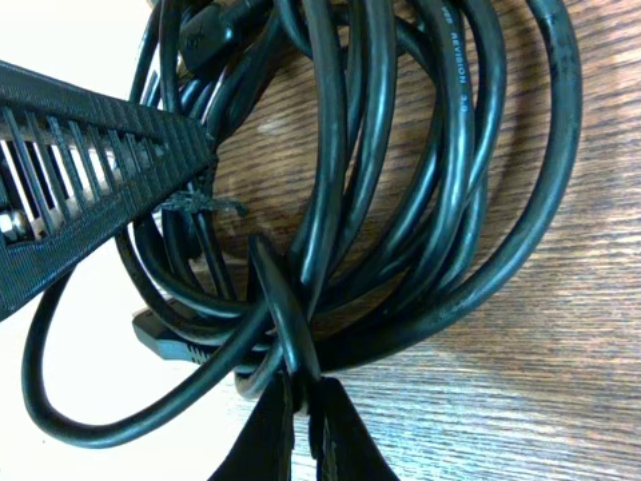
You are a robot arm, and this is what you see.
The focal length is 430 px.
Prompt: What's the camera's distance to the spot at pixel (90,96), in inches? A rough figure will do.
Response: 5

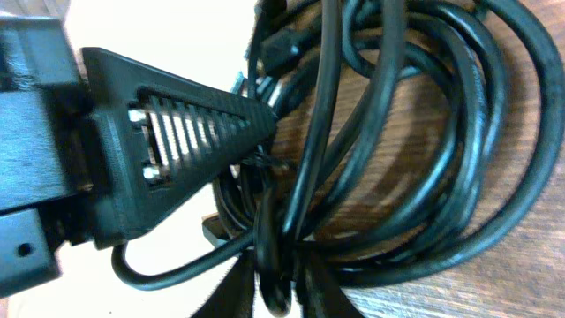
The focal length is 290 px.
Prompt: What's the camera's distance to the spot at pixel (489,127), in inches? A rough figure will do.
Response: 3

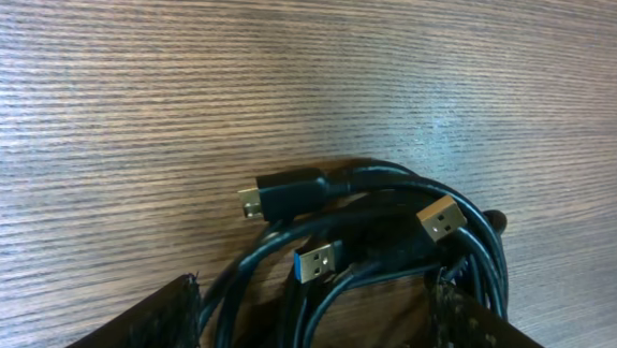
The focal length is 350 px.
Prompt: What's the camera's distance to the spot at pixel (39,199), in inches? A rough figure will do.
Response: 4

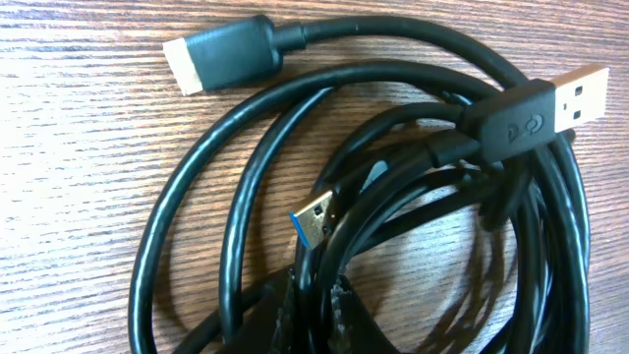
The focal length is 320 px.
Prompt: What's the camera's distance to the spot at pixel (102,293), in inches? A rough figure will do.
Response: 3

